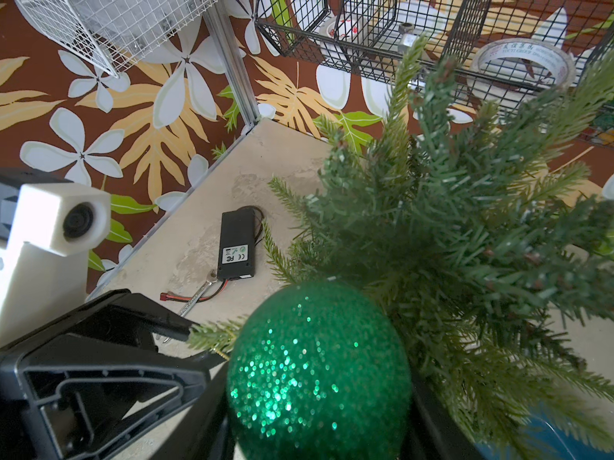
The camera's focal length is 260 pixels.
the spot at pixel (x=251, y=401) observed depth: 6.5 centimetres
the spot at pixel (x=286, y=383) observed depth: 6.4 centimetres
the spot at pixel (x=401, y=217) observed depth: 14.0 centimetres
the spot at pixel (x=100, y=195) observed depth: 14.6 centimetres
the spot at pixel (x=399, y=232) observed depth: 14.2 centimetres
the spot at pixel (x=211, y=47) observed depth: 58.6 centimetres
